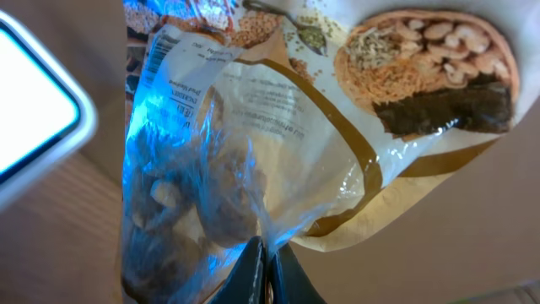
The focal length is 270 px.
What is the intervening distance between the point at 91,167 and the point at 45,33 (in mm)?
122

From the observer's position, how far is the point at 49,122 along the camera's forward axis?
0.153 m

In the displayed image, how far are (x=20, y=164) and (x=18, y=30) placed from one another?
0.249 feet

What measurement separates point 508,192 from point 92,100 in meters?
0.505

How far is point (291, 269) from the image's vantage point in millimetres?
69

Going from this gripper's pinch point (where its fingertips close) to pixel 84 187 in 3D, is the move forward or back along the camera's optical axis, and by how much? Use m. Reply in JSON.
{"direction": "forward", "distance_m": 0.155}

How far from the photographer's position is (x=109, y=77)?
0.771 feet

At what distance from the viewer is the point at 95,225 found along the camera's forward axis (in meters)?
0.243

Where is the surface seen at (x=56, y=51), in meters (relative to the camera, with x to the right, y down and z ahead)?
(-0.170, -0.080, 0.217)

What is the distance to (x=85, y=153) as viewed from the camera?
266mm

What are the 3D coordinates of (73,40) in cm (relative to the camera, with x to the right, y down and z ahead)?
(-15.5, -8.8, 21.7)

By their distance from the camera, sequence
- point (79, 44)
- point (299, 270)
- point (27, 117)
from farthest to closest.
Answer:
point (79, 44)
point (27, 117)
point (299, 270)

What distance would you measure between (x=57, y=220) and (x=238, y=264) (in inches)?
8.44

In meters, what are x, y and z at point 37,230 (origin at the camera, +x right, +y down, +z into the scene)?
(-0.168, 0.058, 0.198)

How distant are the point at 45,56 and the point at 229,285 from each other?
0.177m

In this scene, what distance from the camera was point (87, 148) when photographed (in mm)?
266

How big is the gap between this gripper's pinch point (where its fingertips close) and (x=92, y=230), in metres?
0.212

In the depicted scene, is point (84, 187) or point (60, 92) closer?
point (60, 92)

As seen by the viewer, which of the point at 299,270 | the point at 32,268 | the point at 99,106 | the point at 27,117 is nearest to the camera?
the point at 299,270

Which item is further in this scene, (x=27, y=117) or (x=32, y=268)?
(x=32, y=268)

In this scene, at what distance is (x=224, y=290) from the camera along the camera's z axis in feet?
0.196

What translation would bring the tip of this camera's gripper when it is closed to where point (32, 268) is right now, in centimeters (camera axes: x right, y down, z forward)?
(-16.0, 4.5, 9.0)

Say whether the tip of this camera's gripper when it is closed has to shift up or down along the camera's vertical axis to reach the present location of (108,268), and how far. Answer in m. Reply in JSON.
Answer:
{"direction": "down", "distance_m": 0.068}

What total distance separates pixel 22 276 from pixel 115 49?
0.176 meters

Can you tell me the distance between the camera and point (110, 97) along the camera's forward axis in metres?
0.243

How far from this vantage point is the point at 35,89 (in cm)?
15.1

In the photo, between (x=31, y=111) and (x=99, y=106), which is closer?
(x=31, y=111)
